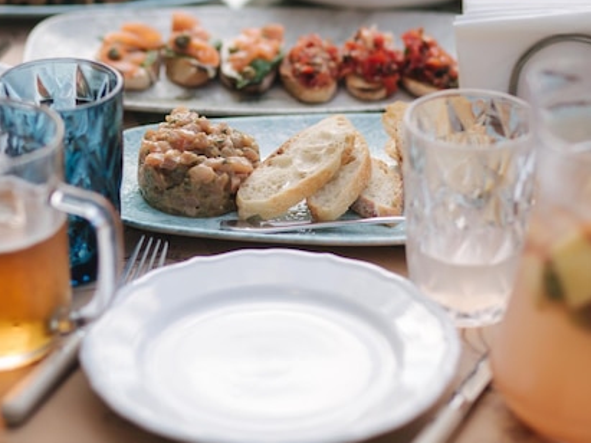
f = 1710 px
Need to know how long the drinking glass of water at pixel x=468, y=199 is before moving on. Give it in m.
0.137 m
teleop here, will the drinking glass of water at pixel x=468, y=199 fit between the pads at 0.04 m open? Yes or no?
No
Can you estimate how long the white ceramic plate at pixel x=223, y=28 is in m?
0.361 m
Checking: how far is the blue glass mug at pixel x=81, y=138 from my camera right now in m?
1.026 m
